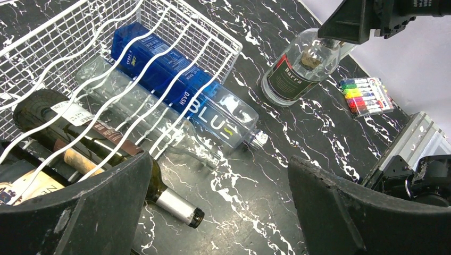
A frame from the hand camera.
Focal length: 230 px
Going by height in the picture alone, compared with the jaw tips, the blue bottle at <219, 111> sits higher.
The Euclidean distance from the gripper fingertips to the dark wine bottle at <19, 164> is 275 mm.
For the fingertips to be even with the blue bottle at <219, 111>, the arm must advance 193 mm.
